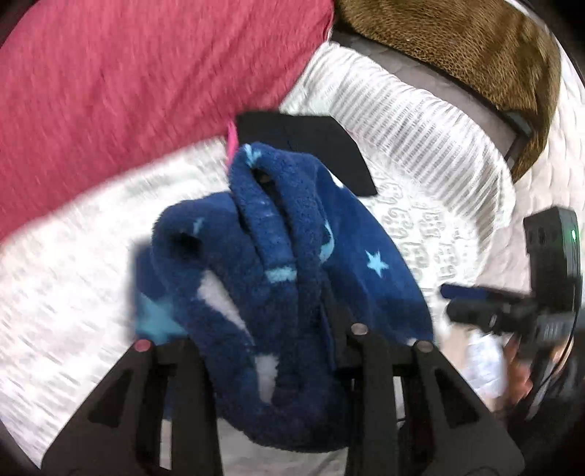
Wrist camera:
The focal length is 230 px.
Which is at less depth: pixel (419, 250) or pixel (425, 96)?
pixel (419, 250)
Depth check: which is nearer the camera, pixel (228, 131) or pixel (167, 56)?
pixel (167, 56)
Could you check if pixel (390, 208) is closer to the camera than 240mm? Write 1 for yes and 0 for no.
0
